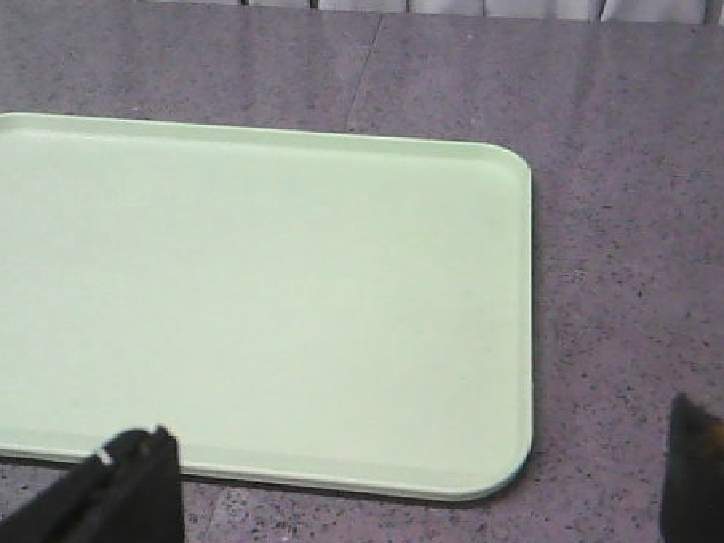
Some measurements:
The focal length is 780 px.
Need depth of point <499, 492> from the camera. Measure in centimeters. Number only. 32.3
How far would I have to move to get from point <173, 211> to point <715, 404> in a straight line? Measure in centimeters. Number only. 31.3
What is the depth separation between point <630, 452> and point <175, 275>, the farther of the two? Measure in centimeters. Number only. 9.5
